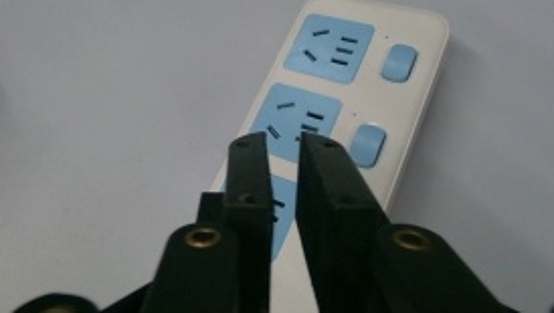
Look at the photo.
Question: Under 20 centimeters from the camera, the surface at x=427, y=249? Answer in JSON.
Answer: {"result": true}

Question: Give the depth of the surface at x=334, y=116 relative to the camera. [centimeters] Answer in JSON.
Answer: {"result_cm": 19.2}

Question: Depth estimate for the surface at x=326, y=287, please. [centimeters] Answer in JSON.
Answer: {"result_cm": 7.8}

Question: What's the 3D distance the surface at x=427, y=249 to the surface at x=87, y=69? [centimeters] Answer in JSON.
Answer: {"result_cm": 25.6}

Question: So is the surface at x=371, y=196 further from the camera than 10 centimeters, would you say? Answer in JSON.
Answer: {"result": false}

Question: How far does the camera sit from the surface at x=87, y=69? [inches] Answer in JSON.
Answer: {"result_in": 10.6}

